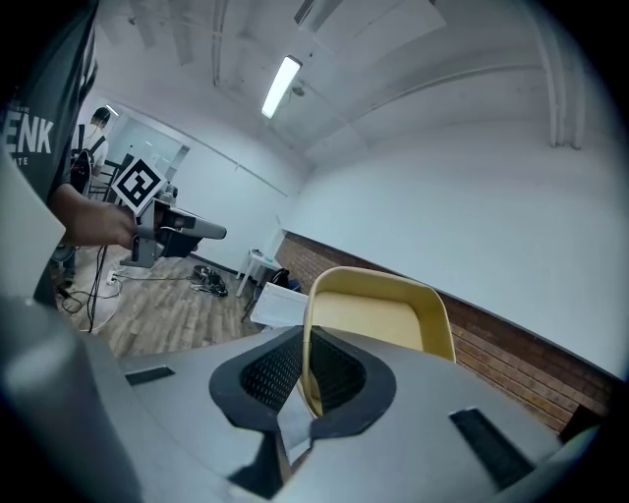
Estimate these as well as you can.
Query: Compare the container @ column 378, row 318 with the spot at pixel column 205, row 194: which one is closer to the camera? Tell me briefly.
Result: The container @ column 378, row 318, by the look of it.
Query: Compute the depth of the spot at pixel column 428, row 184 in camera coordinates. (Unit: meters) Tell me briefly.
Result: 1.02 metres, roughly.
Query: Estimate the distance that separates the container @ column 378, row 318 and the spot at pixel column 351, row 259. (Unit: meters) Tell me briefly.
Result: Roughly 1.48 metres.
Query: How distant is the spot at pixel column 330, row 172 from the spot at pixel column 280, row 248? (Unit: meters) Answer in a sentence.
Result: That's roughly 1.89 metres.
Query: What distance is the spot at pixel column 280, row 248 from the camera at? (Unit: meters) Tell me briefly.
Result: Depth: 3.27 metres.
